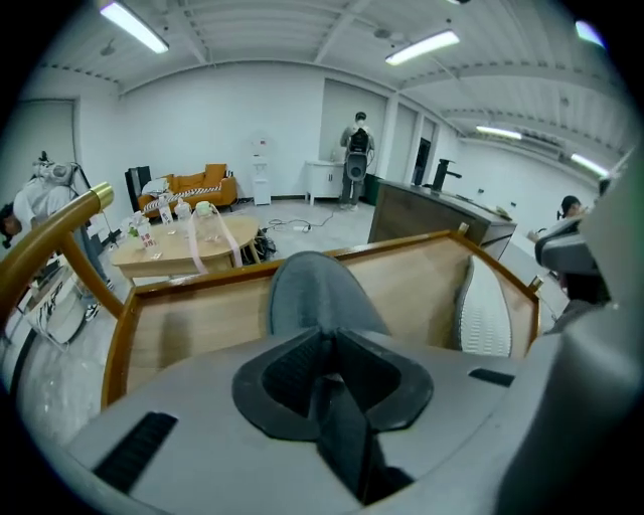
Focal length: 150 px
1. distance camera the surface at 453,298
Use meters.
About 0.177 m.
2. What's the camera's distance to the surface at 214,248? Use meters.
About 0.589 m.
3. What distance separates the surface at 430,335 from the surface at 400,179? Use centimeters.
About 444.1 cm.
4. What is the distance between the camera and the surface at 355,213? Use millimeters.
About 2497 mm.
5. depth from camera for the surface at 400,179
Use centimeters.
About 357.1 cm.
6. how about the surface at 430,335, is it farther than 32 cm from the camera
No.
